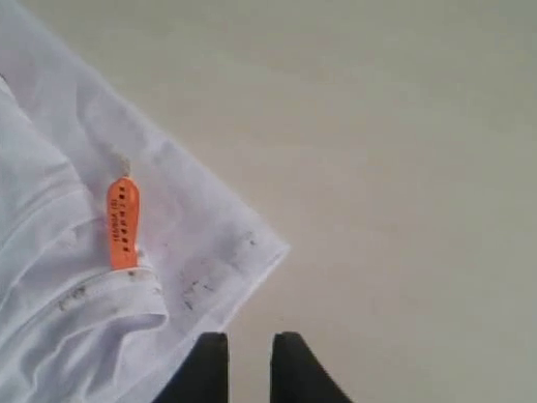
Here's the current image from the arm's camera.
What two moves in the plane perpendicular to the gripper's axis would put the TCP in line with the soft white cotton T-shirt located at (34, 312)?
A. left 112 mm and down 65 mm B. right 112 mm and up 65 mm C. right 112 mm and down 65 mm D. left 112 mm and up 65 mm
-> A.
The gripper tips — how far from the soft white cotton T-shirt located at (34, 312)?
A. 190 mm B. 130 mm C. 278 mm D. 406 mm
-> A.
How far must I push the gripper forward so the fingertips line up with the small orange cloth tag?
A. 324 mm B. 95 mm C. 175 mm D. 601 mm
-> C.
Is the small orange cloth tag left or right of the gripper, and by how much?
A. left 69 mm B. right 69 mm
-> A.
